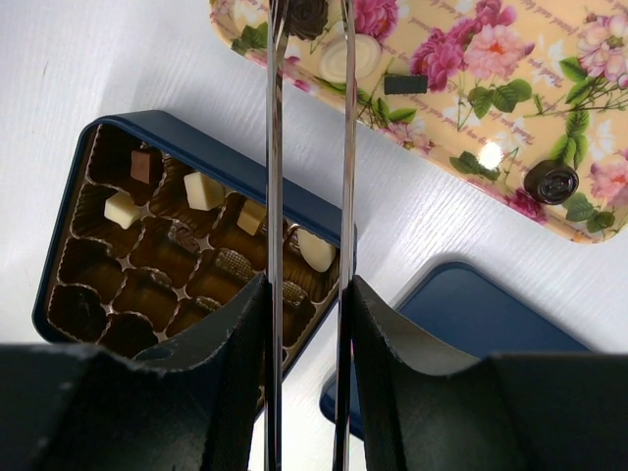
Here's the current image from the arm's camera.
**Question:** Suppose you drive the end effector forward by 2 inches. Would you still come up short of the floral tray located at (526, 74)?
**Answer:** Yes.

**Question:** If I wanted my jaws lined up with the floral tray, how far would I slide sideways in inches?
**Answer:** 5.1 inches right.

